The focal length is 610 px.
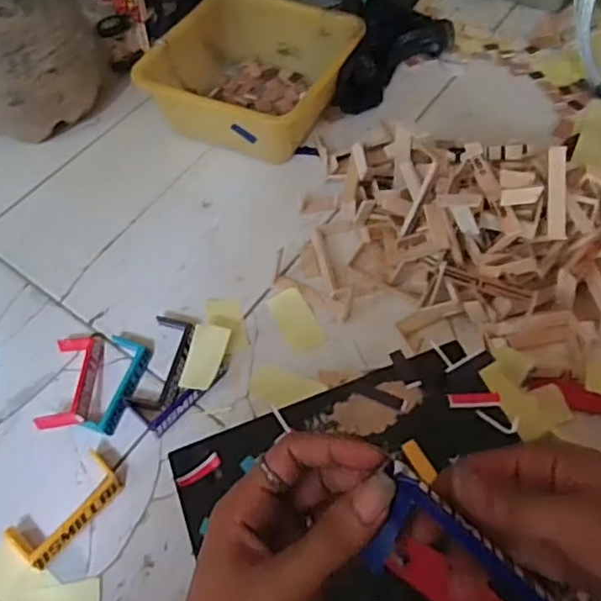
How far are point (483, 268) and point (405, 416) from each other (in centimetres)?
24.7

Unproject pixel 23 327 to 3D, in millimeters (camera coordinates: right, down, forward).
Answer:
(-346, 33, 758)

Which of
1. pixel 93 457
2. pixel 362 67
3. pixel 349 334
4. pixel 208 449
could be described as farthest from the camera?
pixel 362 67

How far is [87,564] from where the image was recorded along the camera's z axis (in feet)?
2.00

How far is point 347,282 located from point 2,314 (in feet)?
1.44

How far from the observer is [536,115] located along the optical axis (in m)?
0.90

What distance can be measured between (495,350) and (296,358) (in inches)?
8.65

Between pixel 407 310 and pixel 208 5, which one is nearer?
pixel 407 310

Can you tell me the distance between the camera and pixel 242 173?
86.8cm

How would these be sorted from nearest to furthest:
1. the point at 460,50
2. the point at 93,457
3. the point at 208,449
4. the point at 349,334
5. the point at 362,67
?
the point at 208,449, the point at 93,457, the point at 349,334, the point at 362,67, the point at 460,50

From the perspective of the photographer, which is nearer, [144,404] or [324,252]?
[144,404]

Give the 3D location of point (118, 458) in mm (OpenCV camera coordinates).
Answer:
(-193, 165, 663)

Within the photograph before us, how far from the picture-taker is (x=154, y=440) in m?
0.67

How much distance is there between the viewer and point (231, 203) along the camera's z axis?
0.84 metres

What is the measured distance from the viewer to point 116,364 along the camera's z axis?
709 millimetres

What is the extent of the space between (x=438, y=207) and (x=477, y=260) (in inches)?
3.44

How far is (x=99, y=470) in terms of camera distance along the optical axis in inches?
25.84

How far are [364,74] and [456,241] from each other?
0.32 m

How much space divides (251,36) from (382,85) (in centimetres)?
22.3

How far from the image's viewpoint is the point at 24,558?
60.3 centimetres

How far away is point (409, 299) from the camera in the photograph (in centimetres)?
73.2

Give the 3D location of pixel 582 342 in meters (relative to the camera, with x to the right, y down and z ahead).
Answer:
(0.307, 0.043, 0.696)

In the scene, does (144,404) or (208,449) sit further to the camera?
(144,404)
